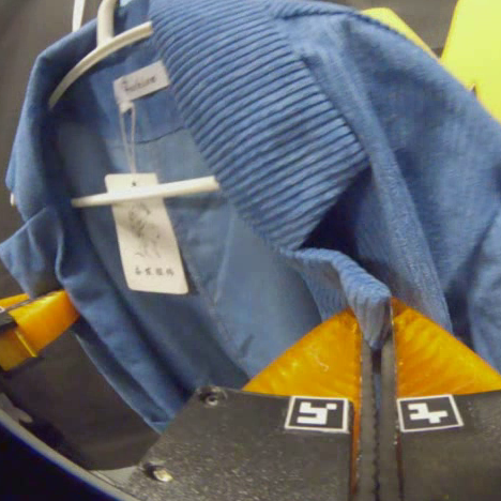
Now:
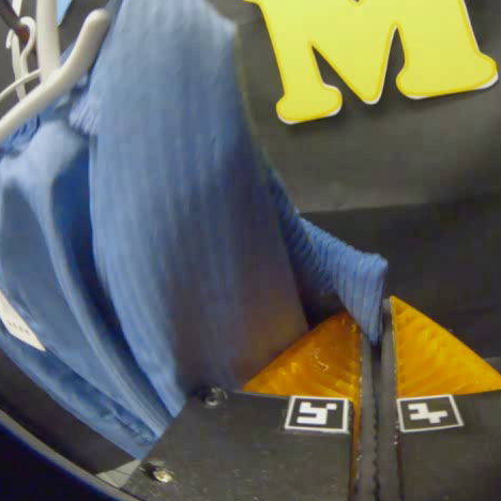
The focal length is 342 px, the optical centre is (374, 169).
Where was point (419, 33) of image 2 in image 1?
[494, 92]
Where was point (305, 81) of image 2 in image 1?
hidden
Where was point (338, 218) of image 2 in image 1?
hidden
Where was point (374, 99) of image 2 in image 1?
hidden
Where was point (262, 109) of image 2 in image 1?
hidden
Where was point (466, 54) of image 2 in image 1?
out of view
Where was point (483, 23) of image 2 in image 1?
out of view
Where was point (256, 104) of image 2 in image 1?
hidden
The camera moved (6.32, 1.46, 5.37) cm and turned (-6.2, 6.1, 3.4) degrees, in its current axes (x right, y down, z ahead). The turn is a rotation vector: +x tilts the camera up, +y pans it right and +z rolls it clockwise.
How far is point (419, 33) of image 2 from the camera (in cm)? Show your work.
Match in image 1: (494, 92)
Lens distortion: too large to triangulate
Depth by eye ≈ 44.4 cm
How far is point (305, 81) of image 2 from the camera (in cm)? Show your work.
Match in image 1: hidden, so can't triangulate
Depth by eye ≈ 50.1 cm
